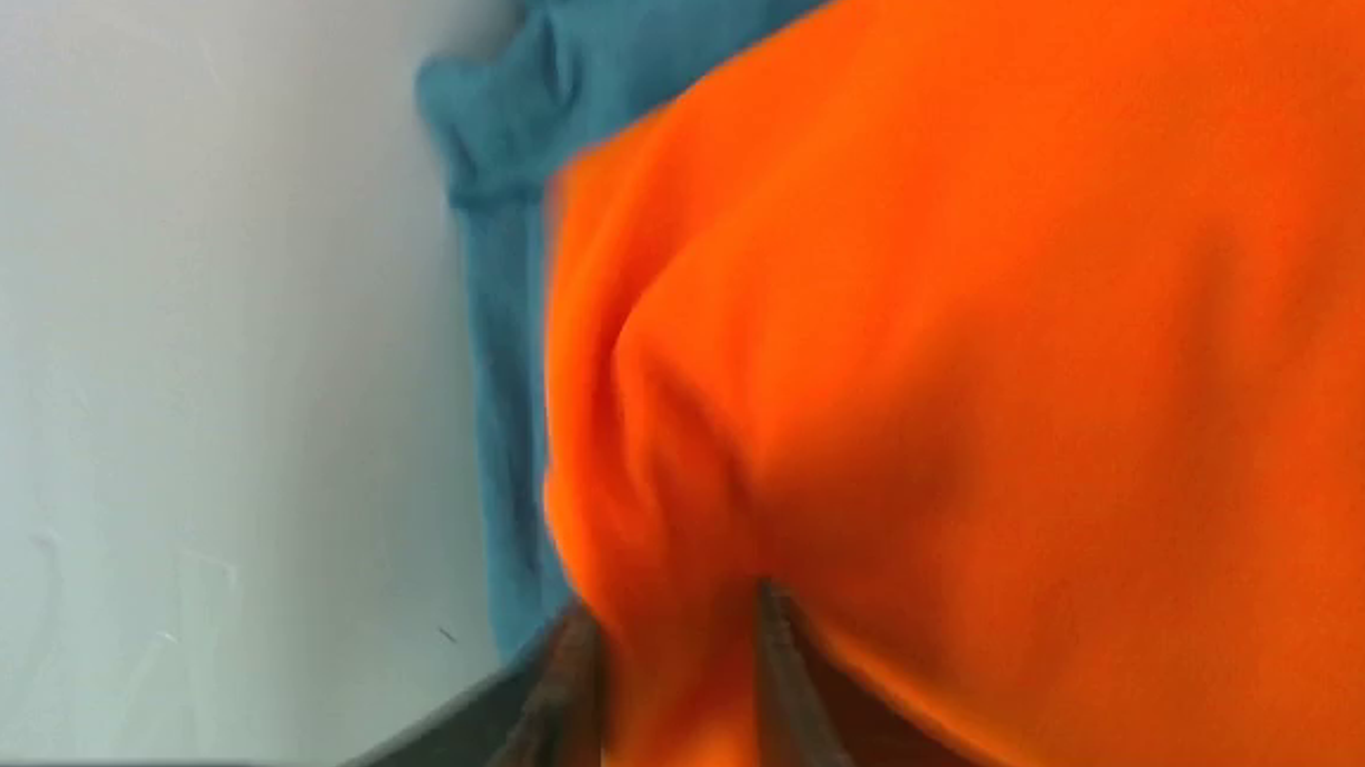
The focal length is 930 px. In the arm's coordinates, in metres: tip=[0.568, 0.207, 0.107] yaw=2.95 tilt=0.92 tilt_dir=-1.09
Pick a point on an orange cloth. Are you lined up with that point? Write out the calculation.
Orange cloth: pixel (994, 323)
Going straight down, the gripper lands at: (680, 601)
Gap right in the picture ≈ 0.036 m
Gap up in the picture ≈ 0.044 m
Picture right, in the arm's axes = (cos(yaw), sin(yaw)) = (cos(2.95), sin(2.95)) = (-0.982, 0.190)
Picture up, in the arm's axes = (-sin(yaw), cos(yaw)) = (-0.190, -0.982)
Move = gap right · picture right + gap up · picture up = 0.036 · (-0.982, 0.190) + 0.044 · (-0.190, -0.982) = (-0.044, -0.036) m
Target = tip + move = (0.568, 0.207) + (-0.044, -0.036) = (0.524, 0.171) m
Length of the move = √((-0.044)² + (-0.036)²) = 0.057 m
Lined up (within 0.02 m)? 0.057 ≥ 0.02, so no
